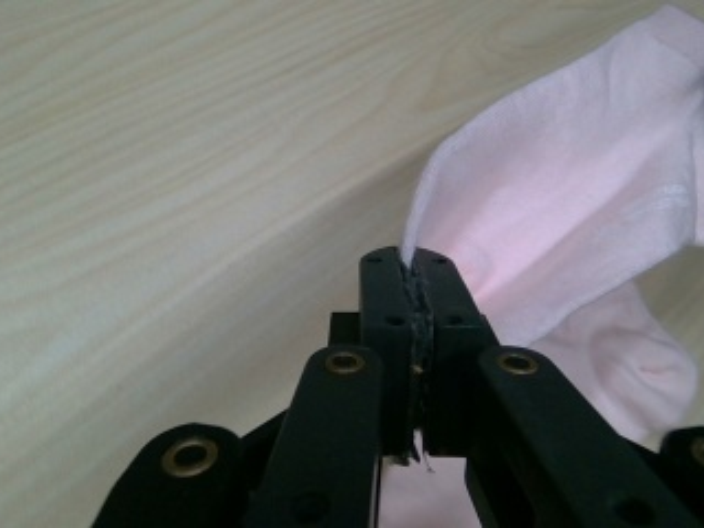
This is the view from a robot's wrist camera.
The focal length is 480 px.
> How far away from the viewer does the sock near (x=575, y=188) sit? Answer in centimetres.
15
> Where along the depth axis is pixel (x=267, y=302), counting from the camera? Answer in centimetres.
19
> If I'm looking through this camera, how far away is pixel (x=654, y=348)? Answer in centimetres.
23
